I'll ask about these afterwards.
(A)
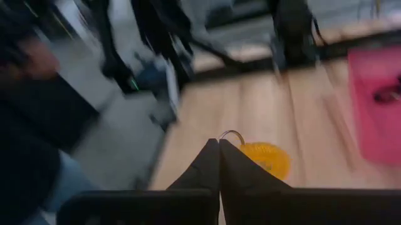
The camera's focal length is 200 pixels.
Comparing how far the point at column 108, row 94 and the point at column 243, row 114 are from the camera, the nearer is the point at column 243, row 114.
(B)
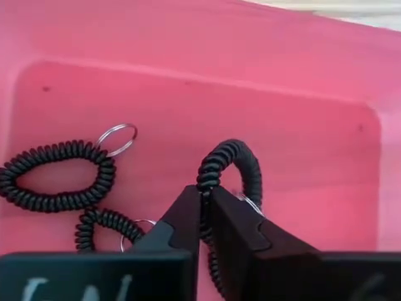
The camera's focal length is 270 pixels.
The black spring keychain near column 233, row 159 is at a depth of 12cm.
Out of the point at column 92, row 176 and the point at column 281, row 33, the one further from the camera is the point at column 92, row 176.
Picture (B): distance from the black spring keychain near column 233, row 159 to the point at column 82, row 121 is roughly 9cm
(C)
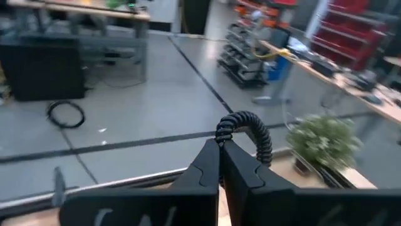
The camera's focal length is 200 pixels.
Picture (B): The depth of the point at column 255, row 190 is 14cm.
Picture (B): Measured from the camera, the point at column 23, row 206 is 13cm away.
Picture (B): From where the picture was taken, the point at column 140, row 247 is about 6cm away.
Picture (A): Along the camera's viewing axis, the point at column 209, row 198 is 3cm out.
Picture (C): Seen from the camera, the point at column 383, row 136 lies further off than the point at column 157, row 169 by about 118cm.
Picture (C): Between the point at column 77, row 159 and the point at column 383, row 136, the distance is 372cm.
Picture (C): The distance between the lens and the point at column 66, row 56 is 191cm.
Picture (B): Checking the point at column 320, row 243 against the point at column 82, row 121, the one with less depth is the point at column 82, row 121.
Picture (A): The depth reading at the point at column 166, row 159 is 52cm.
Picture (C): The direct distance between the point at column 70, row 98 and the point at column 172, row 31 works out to 319cm.
